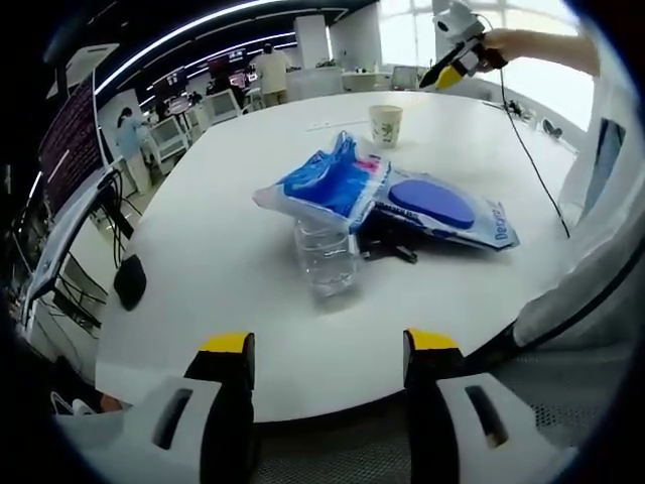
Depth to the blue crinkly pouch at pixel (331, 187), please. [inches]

I'd estimate 7.4 in.

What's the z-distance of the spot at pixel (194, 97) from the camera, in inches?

Its depth is about 88.0 in.

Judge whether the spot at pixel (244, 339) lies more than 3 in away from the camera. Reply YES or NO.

YES

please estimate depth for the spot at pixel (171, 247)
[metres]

I'd say 0.269 m.

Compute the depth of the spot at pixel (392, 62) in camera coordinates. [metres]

The camera is 3.007 m from the spot at pixel (392, 62).

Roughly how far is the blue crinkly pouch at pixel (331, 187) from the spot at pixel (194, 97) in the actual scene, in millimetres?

Roughly 3642 mm in a straight line.

